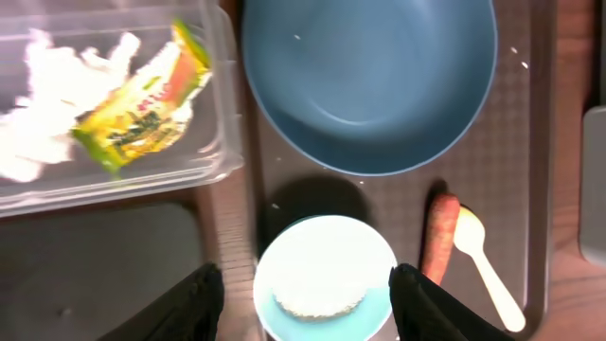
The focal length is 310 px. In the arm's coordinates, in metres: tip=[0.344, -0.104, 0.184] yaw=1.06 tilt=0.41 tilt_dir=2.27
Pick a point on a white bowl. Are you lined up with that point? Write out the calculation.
White bowl: pixel (327, 276)
Spot straight below the gripper: (273, 191)
Offset right in the picture ~ 0.049 m
Offset up in the picture ~ -0.077 m
Picture right, in the arm's axes = (cos(yaw), sin(yaw)) = (cos(1.06), sin(1.06)) = (0.489, 0.872)
Picture up, in the arm's axes = (-sin(yaw), cos(yaw)) = (-0.872, 0.489)
Move = offset right * picture right + offset up * picture up = 0.049 * (0.489, 0.872) + (-0.077) * (-0.872, 0.489) = (0.091, 0.005) m
Goal = tip + move = (0.344, -0.104) + (0.091, 0.005) = (0.435, -0.099) m
Length of the move = sqrt(0.091**2 + 0.005**2) = 0.091 m
Lined up (within 0.02 m)? 0.091 >= 0.02, so no
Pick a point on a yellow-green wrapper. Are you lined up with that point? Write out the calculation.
Yellow-green wrapper: pixel (142, 104)
Spot straight below the gripper: (273, 191)
Offset right in the picture ~ -0.106 m
Offset up in the picture ~ 0.074 m
Picture right, in the arm's axes = (cos(yaw), sin(yaw)) = (cos(1.06), sin(1.06)) = (0.489, 0.872)
Picture up, in the arm's axes = (-sin(yaw), cos(yaw)) = (-0.872, 0.489)
Move = offset right * picture right + offset up * picture up = -0.106 * (0.489, 0.872) + 0.074 * (-0.872, 0.489) = (-0.116, -0.056) m
Goal = tip + move = (0.344, -0.104) + (-0.116, -0.056) = (0.228, -0.160) m
Length of the move = sqrt((-0.116)**2 + (-0.056)**2) = 0.129 m
Lined up (within 0.02 m)? 0.129 >= 0.02, so no
